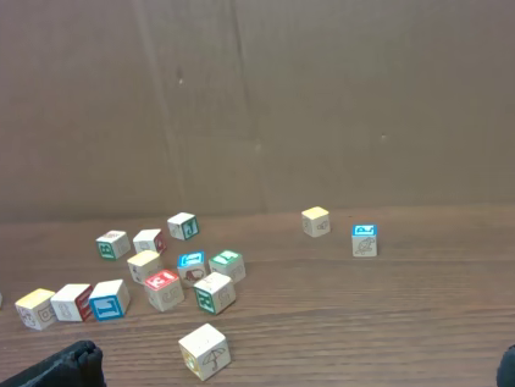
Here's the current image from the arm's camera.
If the image were rotated 180 degrees in its own plane, which side of the wooden cube at (33, 305) would the cream cube at (144, 263) be on, left or right?
=> left
Moving rightward in the image from the cream cube at (144, 263), is the gripper heading away from or toward the wooden cube at (33, 305)?
=> away from
